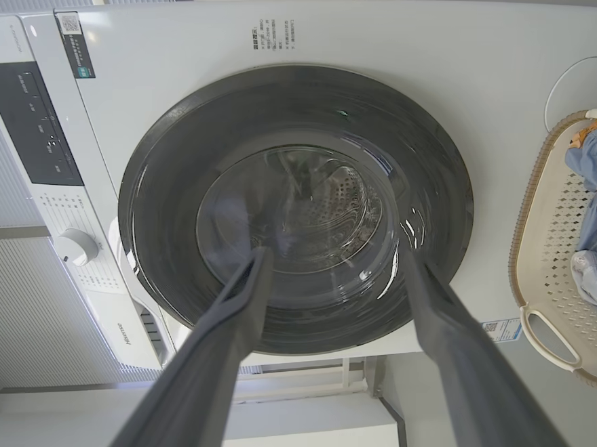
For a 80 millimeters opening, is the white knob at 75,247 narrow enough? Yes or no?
Yes
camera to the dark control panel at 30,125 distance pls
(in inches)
Looks like 14.6 inches.
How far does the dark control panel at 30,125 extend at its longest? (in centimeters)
14.3 centimeters or so.
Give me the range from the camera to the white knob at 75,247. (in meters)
Estimated at 0.446 meters.
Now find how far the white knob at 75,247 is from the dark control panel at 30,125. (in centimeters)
Around 16.7 centimeters.
